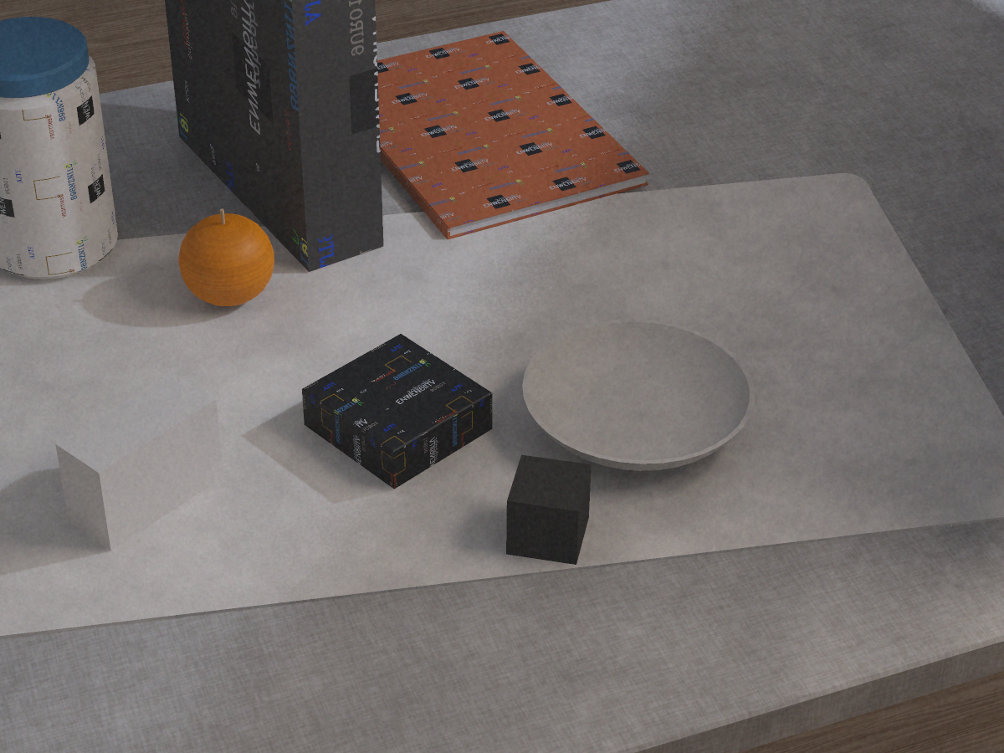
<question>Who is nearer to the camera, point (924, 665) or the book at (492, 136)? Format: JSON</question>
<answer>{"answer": "point (924, 665)"}</answer>
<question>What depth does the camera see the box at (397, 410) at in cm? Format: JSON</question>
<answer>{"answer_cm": 115.7}</answer>
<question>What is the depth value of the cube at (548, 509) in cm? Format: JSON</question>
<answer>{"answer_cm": 107.9}</answer>
